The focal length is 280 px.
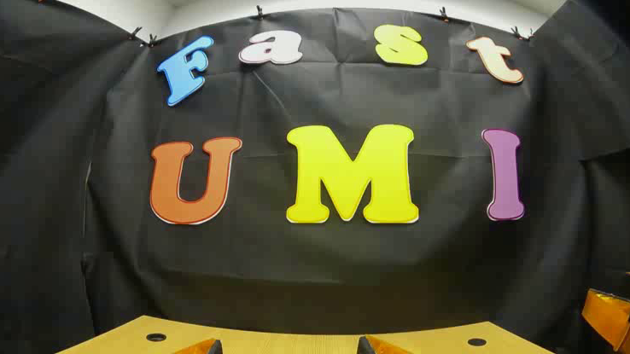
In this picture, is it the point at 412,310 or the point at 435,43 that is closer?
the point at 412,310

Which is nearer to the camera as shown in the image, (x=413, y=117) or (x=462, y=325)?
(x=462, y=325)

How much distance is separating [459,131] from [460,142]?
0.138 ft

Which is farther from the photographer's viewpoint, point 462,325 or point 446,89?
point 446,89

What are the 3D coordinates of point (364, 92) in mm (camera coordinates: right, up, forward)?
(160, 318, 846)

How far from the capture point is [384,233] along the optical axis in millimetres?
704

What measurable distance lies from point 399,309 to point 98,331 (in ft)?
3.44

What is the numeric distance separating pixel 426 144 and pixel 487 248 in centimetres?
38.4

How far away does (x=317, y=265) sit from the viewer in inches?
26.50

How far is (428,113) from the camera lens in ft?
2.67

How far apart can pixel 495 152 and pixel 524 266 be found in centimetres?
38.7

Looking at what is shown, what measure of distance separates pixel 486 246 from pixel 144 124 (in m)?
1.19

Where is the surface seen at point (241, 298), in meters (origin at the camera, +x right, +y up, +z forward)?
(-0.198, -0.365, 0.641)

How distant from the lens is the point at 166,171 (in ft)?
2.59

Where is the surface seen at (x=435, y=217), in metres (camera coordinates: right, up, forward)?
(0.335, -0.112, 0.695)

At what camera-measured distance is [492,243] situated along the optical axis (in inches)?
24.70

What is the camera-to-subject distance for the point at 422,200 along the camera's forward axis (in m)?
0.72

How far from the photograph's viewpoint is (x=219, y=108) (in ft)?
2.84

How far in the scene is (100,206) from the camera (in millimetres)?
735

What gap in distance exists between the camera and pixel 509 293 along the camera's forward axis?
0.56 metres

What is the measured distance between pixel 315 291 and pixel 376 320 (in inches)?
8.02
